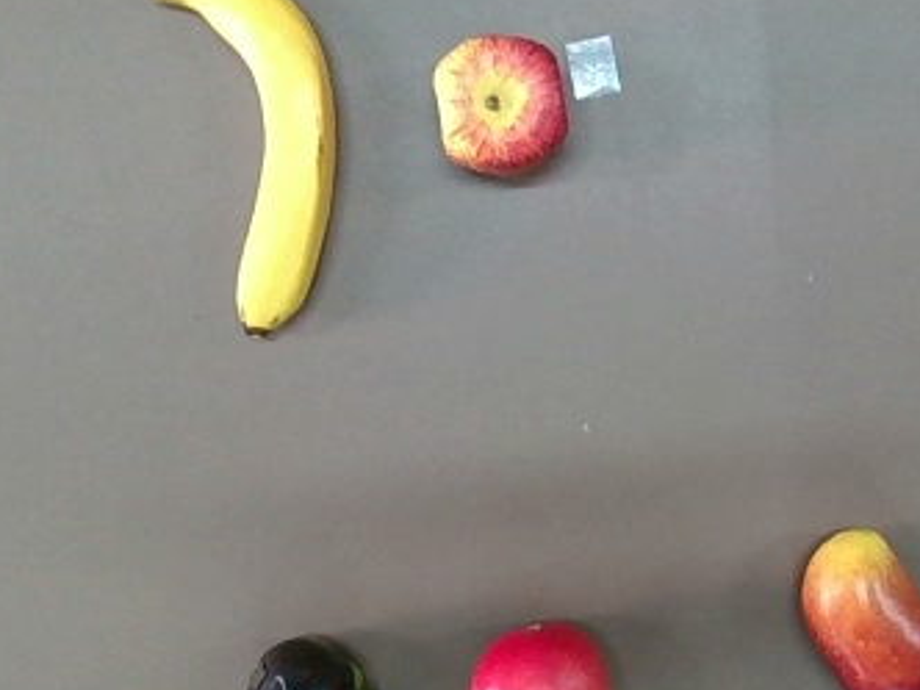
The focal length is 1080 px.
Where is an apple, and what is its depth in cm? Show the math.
Location: (497, 84)
Edges: (491, 33), (512, 176)
Apparent span = √((512 - 491)² + (176 - 33)²) = 145 px
True span ≈ 6.7 cm
Depth = focal length · true span / apparent span = 1080 · 6.7 / 145 = 49.9 cm
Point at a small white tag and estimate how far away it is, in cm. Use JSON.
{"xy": [591, 56], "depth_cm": 56.4}
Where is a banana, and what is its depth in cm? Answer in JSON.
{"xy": [239, 1], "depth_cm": 53.7}
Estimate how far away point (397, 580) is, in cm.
60.6
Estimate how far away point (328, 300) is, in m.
0.58
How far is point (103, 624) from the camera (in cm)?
60.8
